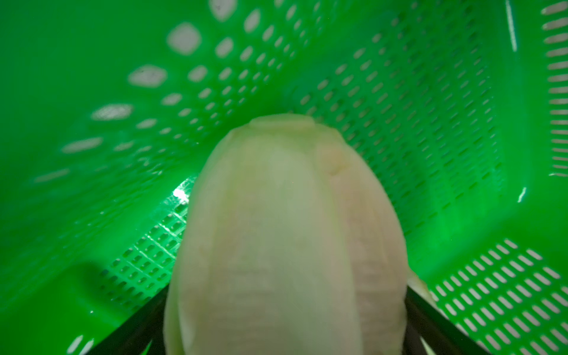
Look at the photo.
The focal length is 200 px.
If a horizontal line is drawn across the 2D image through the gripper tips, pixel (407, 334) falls below it.
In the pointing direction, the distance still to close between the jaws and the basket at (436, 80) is 61 millimeters.
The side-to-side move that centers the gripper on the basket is 88 millimeters right.
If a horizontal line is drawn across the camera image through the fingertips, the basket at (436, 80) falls above it.
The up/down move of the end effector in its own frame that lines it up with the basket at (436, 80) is 82 millimeters up.
